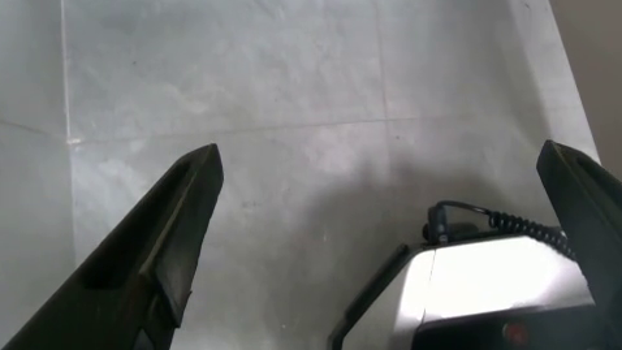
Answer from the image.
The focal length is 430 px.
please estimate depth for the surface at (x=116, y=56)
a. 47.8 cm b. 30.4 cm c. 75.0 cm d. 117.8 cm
c
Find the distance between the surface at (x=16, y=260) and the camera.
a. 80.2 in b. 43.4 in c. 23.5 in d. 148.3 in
c
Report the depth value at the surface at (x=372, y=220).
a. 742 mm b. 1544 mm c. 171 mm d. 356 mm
a
